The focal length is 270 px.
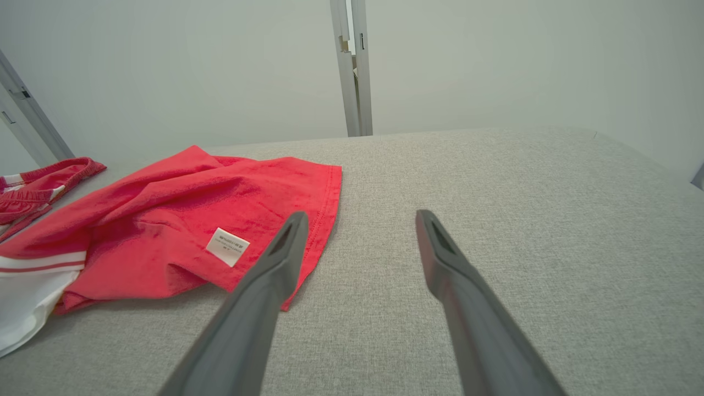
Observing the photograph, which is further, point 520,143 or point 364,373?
point 520,143

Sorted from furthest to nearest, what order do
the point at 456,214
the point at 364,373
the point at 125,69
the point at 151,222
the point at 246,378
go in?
the point at 125,69 → the point at 456,214 → the point at 151,222 → the point at 364,373 → the point at 246,378

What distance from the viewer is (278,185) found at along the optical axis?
268 mm

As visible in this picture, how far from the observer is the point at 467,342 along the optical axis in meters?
0.06

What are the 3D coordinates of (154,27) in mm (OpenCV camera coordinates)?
(-503, -428, 665)

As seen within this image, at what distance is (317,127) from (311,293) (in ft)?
2.08

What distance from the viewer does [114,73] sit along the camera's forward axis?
0.73 metres

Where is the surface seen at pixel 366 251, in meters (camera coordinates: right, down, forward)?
(0.013, 0.052, 0.254)

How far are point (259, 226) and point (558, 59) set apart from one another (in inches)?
30.97

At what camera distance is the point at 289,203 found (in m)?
0.27

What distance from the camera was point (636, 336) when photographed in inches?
6.87

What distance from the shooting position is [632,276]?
8.18 inches

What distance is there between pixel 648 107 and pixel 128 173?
119.1cm

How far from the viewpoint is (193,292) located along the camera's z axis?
0.24m

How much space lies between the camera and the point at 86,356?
0.21 meters

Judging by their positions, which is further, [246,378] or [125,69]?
[125,69]

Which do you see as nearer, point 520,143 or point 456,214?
point 456,214

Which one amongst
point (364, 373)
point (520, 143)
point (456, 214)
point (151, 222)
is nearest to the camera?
point (364, 373)

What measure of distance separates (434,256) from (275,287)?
4.9cm

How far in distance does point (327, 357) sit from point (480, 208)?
207 mm

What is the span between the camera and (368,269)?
0.24m

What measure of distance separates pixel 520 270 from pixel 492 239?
37 millimetres

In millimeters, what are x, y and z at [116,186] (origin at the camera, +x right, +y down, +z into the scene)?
(-213, -9, 238)
